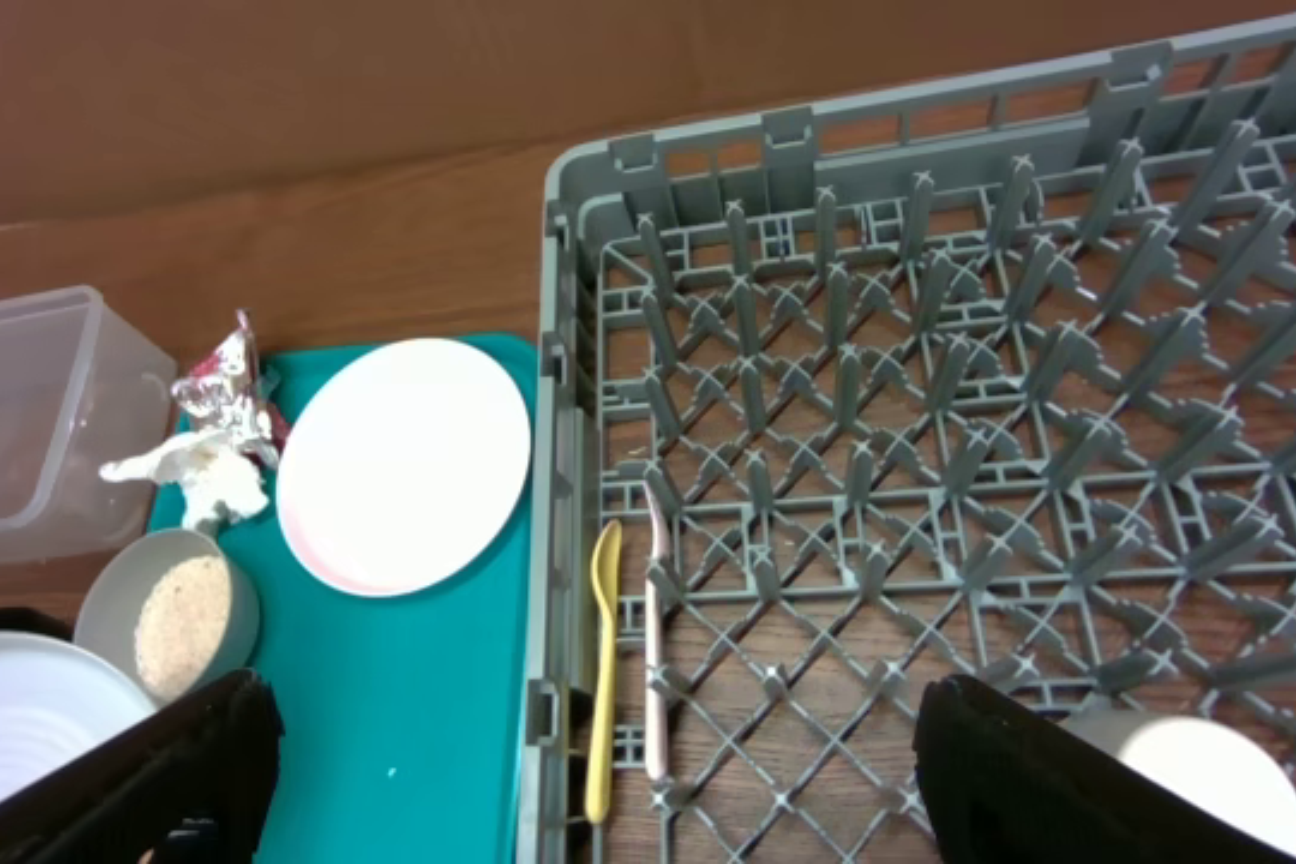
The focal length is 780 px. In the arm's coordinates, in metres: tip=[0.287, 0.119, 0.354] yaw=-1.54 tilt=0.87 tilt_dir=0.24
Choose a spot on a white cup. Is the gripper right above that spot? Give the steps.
White cup: at (1208, 781)
Spot straight below the gripper: (757, 758)
Gap right in the picture ~ 0.162 m
Gap up in the picture ~ -0.009 m
Picture right, in the arm's axes = (cos(yaw), sin(yaw)) = (cos(-1.54), sin(-1.54)) = (0.031, -1.000)
Picture up, in the arm's axes = (-sin(yaw), cos(yaw)) = (1.000, 0.031)
Move = gap right * picture right + gap up * picture up = 0.162 * (0.031, -1.000) + (-0.009) * (1.000, 0.031) = (-0.004, -0.162) m
Goal = tip + move = (0.287, 0.119) + (-0.004, -0.162) = (0.283, -0.043) m
Length of the move = sqrt((-0.004)**2 + (-0.162)**2) = 0.162 m
Lined up (within 0.02 m)? 0.162 >= 0.02, so no
